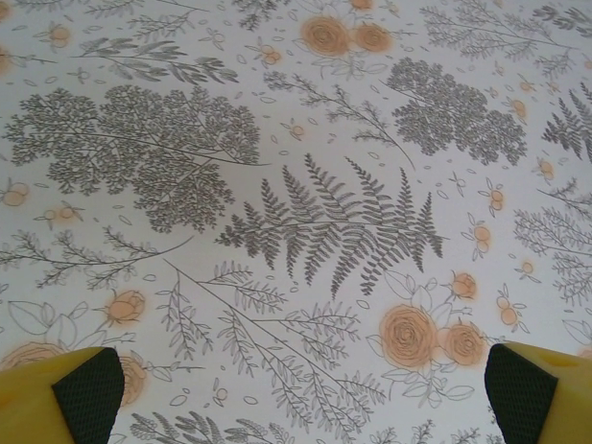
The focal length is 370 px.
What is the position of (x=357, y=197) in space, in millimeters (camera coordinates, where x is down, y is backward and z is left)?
(-18, -266, -44)

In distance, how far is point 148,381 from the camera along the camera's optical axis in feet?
0.671

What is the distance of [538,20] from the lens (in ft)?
1.207

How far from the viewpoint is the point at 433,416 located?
231 millimetres

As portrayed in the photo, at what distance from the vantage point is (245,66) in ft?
0.920

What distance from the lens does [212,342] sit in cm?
21.7

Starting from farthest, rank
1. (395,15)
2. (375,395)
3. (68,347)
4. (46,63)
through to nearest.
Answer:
(395,15), (46,63), (375,395), (68,347)

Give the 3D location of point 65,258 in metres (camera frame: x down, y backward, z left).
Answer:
(0.021, -0.215, 0.133)

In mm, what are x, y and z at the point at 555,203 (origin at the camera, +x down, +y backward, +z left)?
(-15, -302, -212)

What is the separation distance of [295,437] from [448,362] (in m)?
0.110

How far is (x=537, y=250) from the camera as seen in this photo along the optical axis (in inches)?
11.22

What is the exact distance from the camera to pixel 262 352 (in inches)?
8.71

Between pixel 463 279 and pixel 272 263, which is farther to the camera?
pixel 463 279

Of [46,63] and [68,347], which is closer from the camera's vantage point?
[68,347]

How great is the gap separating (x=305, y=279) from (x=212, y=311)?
61mm

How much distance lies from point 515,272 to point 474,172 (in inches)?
3.26

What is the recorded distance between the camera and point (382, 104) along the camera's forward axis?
29.6 centimetres

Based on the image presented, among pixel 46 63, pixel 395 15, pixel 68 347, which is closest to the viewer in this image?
pixel 68 347

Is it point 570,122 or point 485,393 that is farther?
point 570,122

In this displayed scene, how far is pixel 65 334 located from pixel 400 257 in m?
0.210

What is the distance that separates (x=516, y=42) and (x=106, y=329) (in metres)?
0.416

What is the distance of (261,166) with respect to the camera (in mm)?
258

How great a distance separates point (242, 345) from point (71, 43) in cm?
23.5
